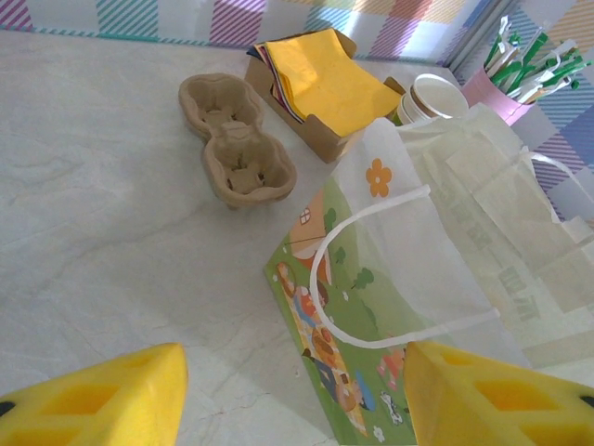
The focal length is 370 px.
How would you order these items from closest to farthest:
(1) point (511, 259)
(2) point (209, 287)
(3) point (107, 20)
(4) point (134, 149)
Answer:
(1) point (511, 259) < (2) point (209, 287) < (4) point (134, 149) < (3) point (107, 20)

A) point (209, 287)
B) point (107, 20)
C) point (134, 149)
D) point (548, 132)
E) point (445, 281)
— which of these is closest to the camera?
point (445, 281)

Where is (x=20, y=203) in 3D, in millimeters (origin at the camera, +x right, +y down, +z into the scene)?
(-295, -22, 393)

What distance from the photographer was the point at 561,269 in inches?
10.49

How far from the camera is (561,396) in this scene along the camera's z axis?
2.49 inches

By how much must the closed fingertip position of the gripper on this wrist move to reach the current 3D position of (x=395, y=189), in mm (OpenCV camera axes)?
(62, -56, 127)

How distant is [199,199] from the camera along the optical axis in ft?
1.53

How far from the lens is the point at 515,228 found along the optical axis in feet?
0.95

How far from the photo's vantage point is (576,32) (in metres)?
0.68

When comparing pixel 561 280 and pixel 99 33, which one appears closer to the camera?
pixel 561 280

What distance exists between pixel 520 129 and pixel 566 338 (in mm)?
667

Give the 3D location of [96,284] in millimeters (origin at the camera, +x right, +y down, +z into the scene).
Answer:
(-204, 63, 377)

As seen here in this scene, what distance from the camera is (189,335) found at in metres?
0.38

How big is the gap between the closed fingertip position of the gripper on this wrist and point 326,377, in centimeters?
30.9

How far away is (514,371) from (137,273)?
388mm

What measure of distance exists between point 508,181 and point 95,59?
56.0 cm

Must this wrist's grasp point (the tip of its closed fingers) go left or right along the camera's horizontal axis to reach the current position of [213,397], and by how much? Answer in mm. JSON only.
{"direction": "left", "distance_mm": 79}

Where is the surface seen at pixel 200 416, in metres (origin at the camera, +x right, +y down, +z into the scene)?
(-0.087, 0.185, 0.348)

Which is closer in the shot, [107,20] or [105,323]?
[105,323]

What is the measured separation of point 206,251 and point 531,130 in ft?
2.42

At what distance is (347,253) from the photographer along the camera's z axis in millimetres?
283

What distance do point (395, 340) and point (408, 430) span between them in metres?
0.12

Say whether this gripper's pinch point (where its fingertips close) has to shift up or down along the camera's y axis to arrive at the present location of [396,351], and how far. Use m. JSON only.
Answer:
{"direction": "down", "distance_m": 0.056}

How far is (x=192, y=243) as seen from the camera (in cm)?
43.4

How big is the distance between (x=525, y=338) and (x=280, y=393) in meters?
0.24

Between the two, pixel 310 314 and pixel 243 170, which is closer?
pixel 310 314

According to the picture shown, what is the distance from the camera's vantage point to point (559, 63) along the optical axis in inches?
20.06
